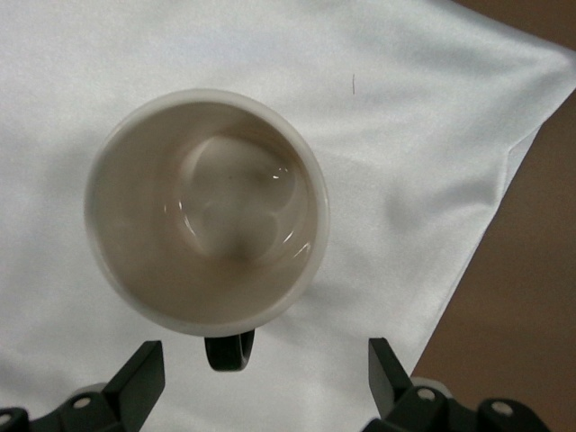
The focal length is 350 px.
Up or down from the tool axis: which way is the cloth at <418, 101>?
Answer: Shift up.
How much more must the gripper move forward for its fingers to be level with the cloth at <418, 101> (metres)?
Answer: I'd say 0.053 metres.
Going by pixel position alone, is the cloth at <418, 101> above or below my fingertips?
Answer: The cloth at <418, 101> appears above the fingertips in the image.
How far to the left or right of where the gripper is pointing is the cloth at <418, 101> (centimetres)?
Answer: 8.7 centimetres right, more or less.
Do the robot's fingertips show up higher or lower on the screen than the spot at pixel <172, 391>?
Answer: In the picture, the robot's fingertips appear higher than the spot at pixel <172, 391>.
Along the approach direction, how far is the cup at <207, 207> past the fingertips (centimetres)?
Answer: Roughly 5.6 centimetres.
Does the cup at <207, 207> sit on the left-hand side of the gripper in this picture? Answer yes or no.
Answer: yes
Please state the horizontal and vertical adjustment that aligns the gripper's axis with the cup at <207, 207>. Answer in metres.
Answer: Move the gripper 0.039 metres left and 0.060 metres up.
